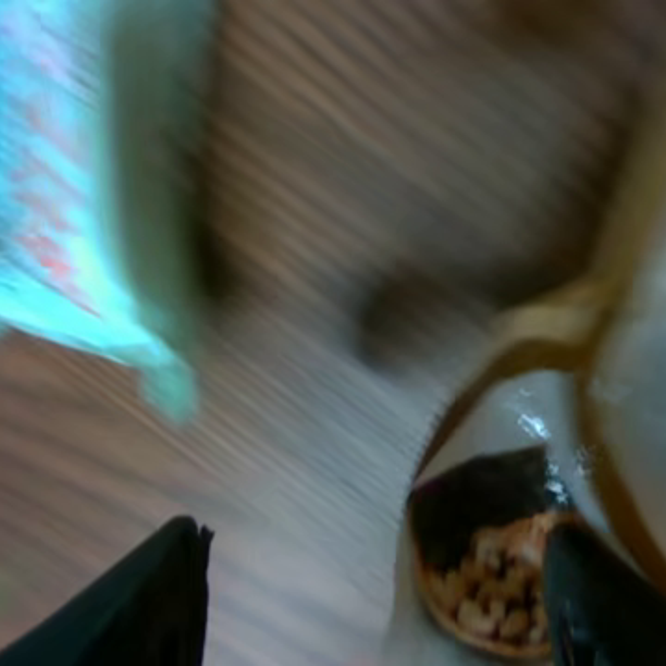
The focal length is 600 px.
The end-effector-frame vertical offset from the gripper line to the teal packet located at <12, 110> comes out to 2.5 in up.
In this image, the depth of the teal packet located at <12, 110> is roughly 3.7 in.
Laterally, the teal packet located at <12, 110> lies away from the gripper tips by 2.4 in left.
